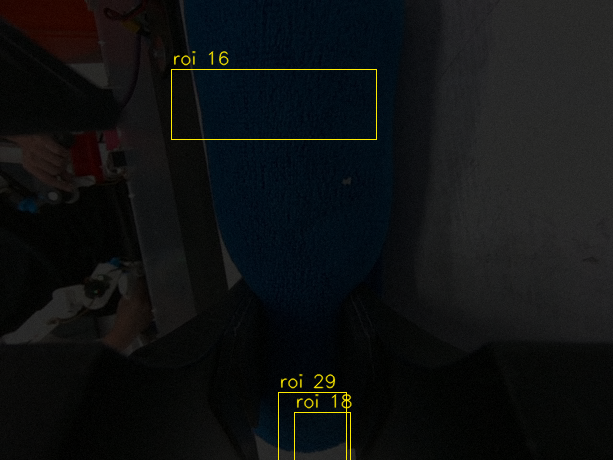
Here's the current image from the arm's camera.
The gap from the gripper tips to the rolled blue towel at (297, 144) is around 7.0 cm.
